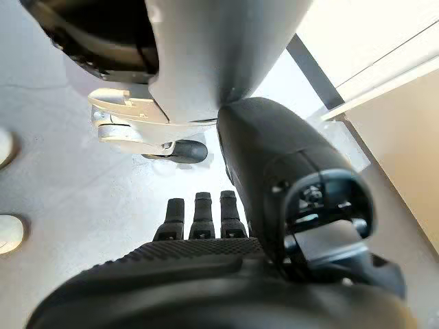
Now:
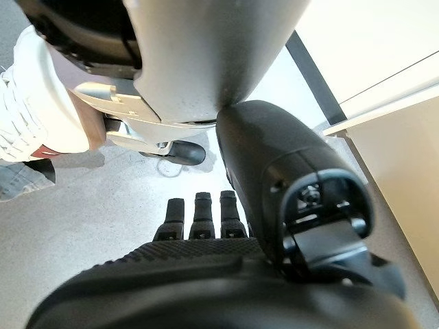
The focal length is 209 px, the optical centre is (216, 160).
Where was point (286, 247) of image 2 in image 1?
on the gripper
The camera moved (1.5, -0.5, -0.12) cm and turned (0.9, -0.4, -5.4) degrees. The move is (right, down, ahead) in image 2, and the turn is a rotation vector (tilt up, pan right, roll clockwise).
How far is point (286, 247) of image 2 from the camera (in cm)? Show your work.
Match in image 1: it moves with the camera, so can't triangulate
Estimated depth ~ 5.2 cm
